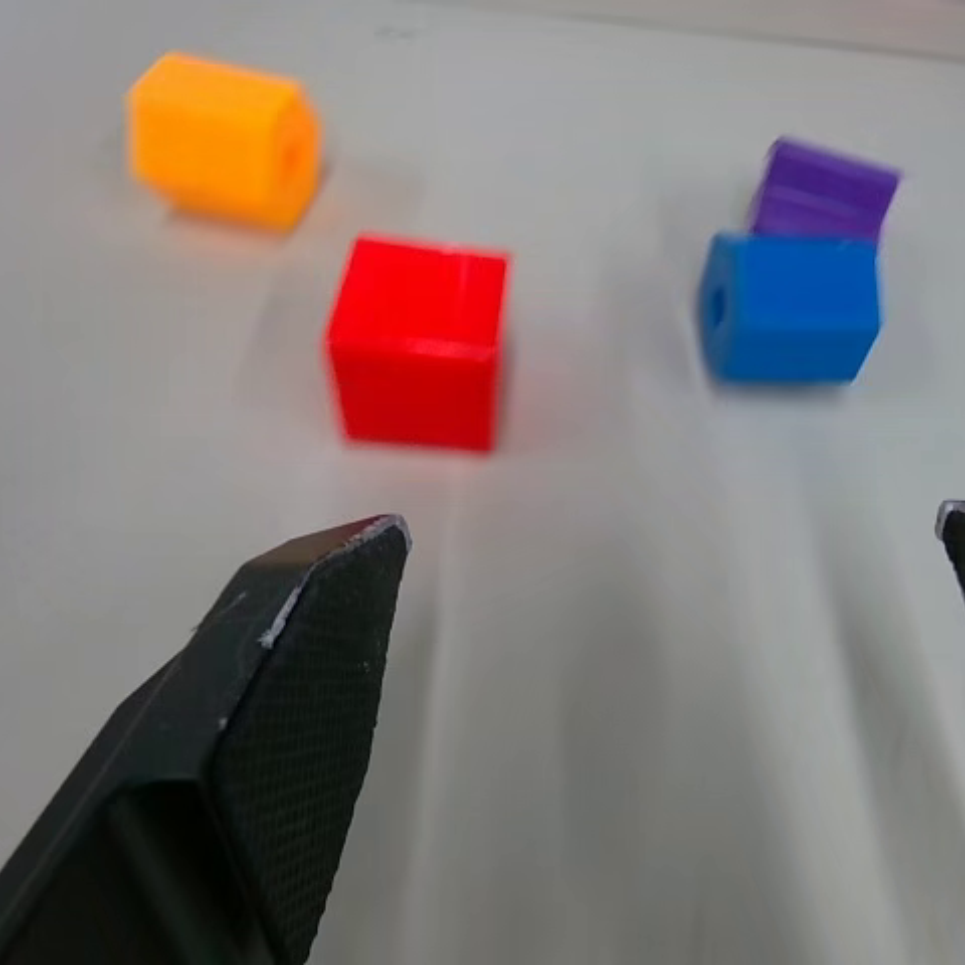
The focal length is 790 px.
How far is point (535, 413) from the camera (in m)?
0.163
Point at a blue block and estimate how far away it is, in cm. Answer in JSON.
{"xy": [793, 304], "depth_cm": 16.2}
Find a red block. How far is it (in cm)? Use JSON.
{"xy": [421, 336], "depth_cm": 13.6}
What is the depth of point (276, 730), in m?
0.064
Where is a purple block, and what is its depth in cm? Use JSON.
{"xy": [825, 191], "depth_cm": 18.7}
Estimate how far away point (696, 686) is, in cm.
13.3
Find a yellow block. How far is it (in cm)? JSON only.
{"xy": [224, 139], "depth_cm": 16.4}
